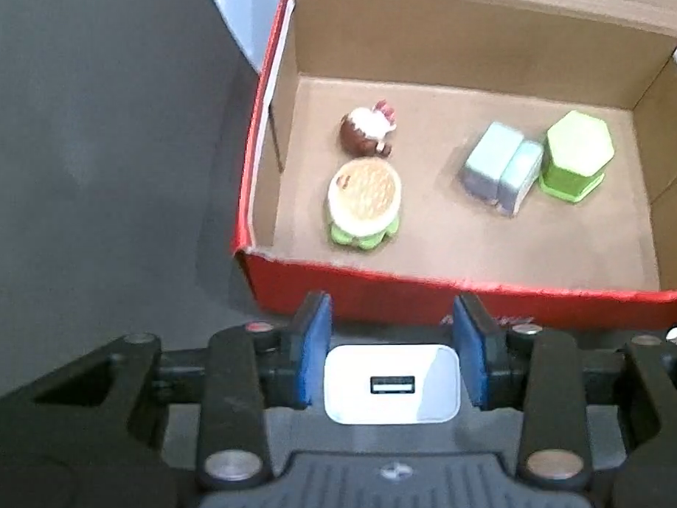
Must the green hexagonal block seen at (574,156) go left or right to be in the horizontal centre of the picture?
a: left b: right
Answer:
a: left
With the burger toy as the destination, does the white USB charger travel closer to the camera or farther from the camera?
a: farther b: closer
Answer:
a: farther
Using the white USB charger as the baseline, is the pale blue toy fridge seen at (501,168) farther from the camera or closer to it?
a: closer b: farther
Answer:
b: farther
If the green hexagonal block seen at (574,156) were pushed to the white USB charger, would it move closer to the viewer or farther from the viewer?
a: farther b: closer
Answer:
b: closer
